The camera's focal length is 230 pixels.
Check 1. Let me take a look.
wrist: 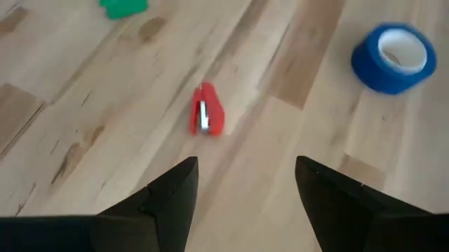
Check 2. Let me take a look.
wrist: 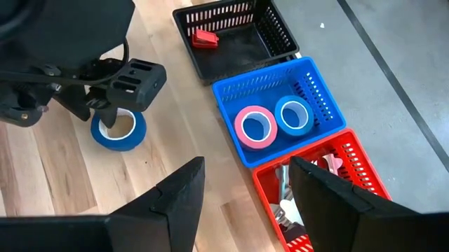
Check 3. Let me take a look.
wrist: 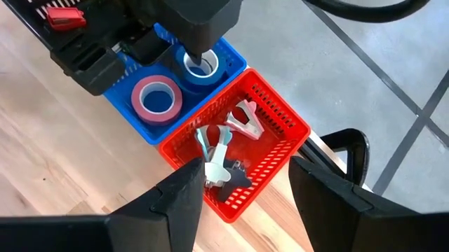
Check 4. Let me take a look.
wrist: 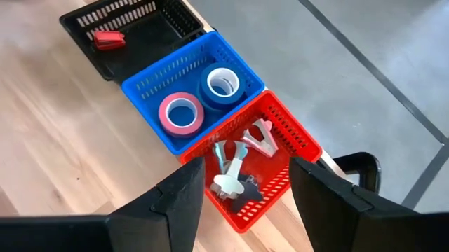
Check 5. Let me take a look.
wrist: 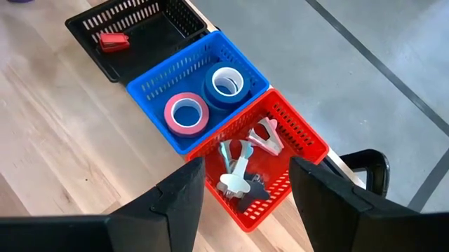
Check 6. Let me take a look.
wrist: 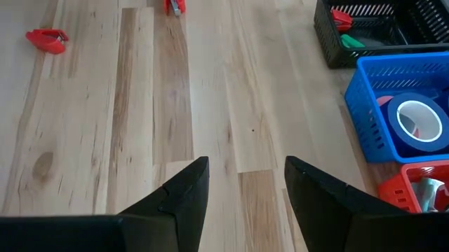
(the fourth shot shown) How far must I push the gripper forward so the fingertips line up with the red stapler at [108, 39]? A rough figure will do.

About 0.25 m

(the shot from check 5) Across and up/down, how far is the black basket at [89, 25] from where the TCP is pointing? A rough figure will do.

Left by 0.20 m, then up by 0.08 m

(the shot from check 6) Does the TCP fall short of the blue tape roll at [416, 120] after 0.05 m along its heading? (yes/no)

Yes

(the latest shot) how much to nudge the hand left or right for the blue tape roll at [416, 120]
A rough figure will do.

Right by 0.17 m

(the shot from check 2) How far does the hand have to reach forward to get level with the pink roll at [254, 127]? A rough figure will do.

About 0.21 m

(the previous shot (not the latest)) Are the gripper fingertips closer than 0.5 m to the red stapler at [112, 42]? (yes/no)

Yes

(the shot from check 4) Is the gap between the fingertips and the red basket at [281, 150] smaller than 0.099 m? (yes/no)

No

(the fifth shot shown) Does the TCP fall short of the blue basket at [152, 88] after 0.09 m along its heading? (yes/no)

Yes

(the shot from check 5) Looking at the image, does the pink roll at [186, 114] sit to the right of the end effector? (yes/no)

No

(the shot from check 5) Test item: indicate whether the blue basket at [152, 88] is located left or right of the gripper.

Left

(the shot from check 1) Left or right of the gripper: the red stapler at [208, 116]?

Left

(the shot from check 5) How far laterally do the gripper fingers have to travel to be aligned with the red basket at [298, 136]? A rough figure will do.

Right by 0.09 m

